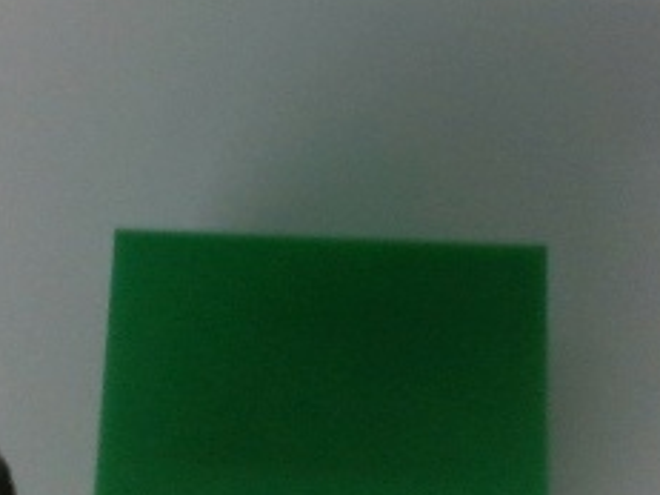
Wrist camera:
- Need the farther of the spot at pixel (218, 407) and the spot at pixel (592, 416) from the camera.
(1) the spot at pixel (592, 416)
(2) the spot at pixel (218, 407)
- (1)
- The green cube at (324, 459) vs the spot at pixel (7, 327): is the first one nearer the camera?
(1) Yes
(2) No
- (1)
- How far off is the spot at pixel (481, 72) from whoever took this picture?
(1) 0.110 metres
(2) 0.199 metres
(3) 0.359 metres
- (2)
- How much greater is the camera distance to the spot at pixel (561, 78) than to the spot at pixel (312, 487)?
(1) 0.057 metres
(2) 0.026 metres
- (1)
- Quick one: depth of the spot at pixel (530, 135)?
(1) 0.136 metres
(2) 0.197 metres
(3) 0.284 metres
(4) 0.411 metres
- (2)
